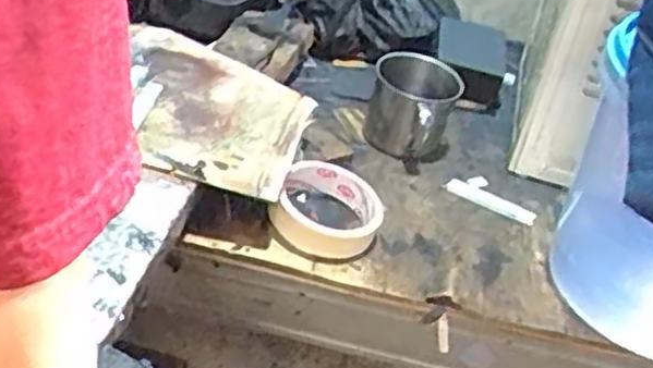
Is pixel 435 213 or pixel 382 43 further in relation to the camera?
pixel 382 43

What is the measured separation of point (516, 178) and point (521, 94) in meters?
0.090

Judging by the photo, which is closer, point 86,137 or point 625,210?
point 86,137

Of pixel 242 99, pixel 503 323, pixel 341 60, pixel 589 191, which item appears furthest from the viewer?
pixel 341 60

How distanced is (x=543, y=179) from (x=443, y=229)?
0.143m

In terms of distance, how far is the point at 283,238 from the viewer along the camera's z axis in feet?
1.998

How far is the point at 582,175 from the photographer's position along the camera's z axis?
2.392 feet

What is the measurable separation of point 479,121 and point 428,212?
211 millimetres

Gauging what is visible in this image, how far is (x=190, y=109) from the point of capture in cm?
63.6

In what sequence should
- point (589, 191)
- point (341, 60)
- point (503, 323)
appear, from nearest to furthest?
1. point (503, 323)
2. point (589, 191)
3. point (341, 60)

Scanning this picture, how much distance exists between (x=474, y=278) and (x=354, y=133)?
0.213 metres

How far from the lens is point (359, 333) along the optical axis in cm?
63.4

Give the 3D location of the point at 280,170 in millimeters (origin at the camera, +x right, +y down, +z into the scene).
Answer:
(-36, -11, 605)

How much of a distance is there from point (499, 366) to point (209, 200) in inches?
10.76

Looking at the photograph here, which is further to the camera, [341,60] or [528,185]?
[341,60]

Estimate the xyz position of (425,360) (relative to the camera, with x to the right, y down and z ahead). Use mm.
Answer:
(82, 146, 641)

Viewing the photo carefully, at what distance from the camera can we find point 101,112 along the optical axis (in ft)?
0.879

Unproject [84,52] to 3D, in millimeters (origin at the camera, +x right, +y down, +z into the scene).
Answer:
(-79, -43, 253)

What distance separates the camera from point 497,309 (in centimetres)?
59.4

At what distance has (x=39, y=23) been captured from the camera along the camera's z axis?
0.237m

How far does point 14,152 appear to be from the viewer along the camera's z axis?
239 millimetres

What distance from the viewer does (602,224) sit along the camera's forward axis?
0.751m

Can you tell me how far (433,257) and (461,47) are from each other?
316 millimetres
